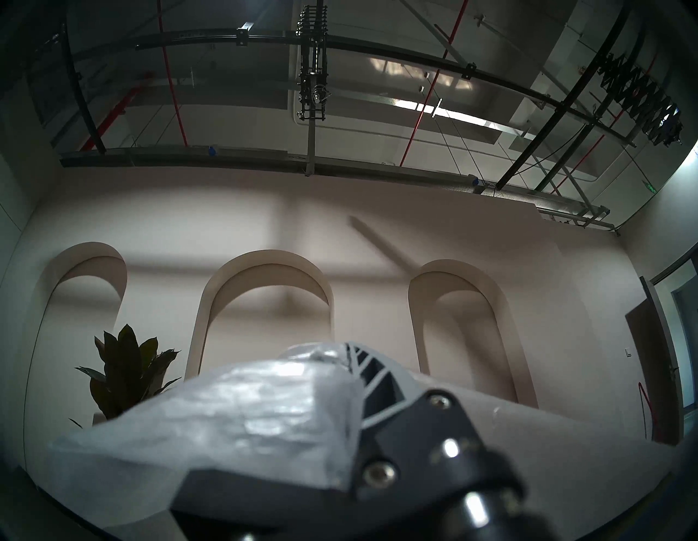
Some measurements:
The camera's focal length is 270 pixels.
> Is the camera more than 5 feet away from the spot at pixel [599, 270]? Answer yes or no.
Yes
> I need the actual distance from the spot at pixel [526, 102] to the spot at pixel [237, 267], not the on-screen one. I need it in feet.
15.1 feet
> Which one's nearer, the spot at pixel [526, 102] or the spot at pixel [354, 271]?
The spot at pixel [354, 271]
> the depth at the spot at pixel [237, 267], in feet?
5.9 feet
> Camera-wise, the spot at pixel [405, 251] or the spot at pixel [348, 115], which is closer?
The spot at pixel [405, 251]
